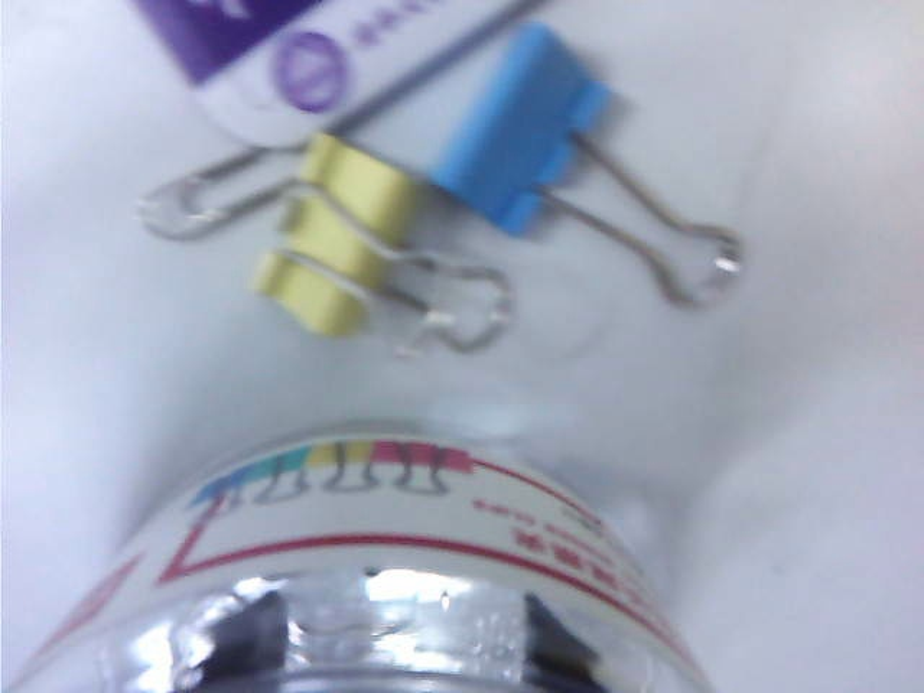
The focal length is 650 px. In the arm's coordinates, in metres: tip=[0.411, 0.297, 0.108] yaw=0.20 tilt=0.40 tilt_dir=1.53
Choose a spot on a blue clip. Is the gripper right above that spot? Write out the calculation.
Blue clip: at (513, 130)
Going straight down, the gripper lands at: (409, 599)
Error right in the picture ≈ 0.015 m
Error up in the picture ≈ 0.067 m
Picture right, in the arm's axes = (cos(yaw), sin(yaw)) = (cos(0.20), sin(0.20)) = (0.980, 0.199)
Picture up, in the arm's axes = (-sin(yaw), cos(yaw)) = (-0.199, 0.980)
Move = error right · picture right + error up · picture up = 0.015 · (0.980, 0.199) + 0.067 · (-0.199, 0.980) = (0.001, 0.069) m
New position = tip + move = (0.411, 0.297) + (0.001, 0.069) = (0.412, 0.366) m
Length of the move = √(0.001² + 0.069²) = 0.069 m
Lined up (within 0.02 m)? 0.069 ≥ 0.02, so no
